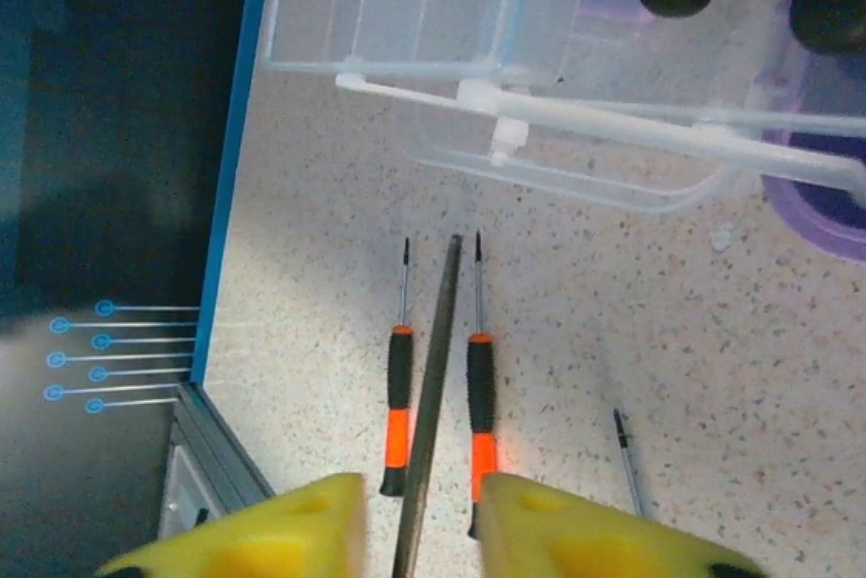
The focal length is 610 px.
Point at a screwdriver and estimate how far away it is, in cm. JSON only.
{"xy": [399, 349], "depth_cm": 33.7}
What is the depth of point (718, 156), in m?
0.120
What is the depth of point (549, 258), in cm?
26.9
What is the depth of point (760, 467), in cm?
19.6
